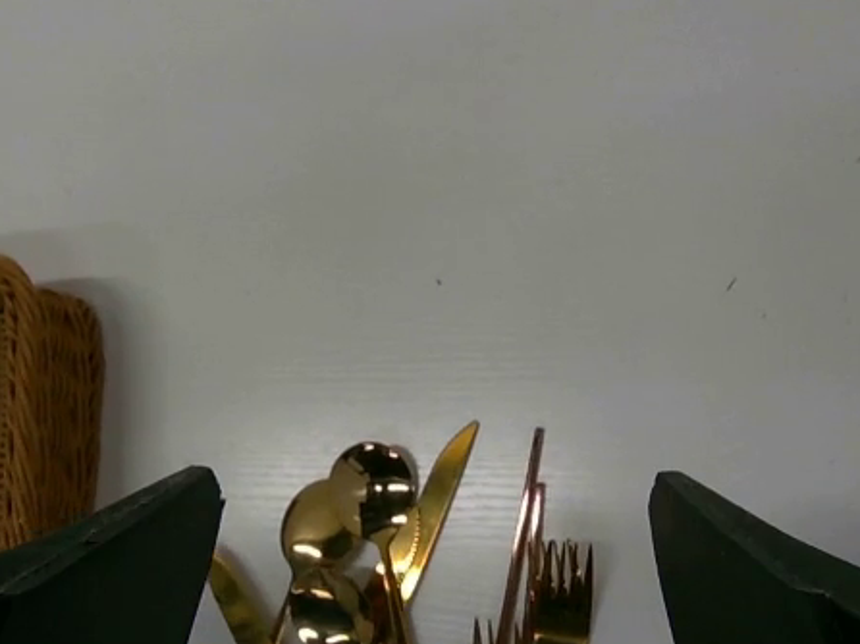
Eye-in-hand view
> fingertips to the wicker tray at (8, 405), forward component along the gripper's axis only?
0.144 m
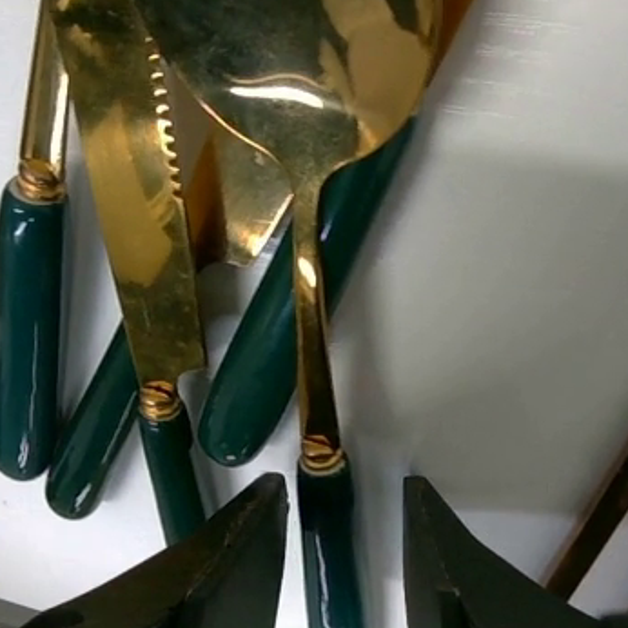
> fingertips to the knife at (113, 60), forward component along the gripper's axis only?
0.018 m
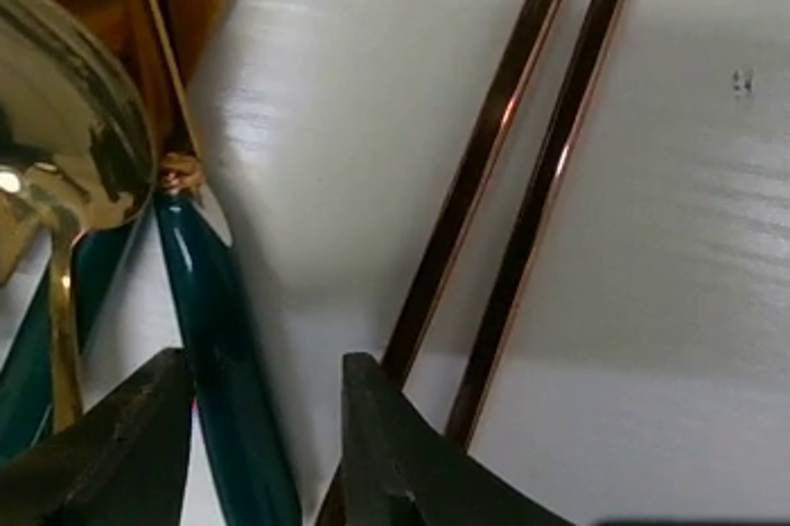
> fingertips to the spoon at (19, 82), forward component along the gripper's axis only?
0.005 m
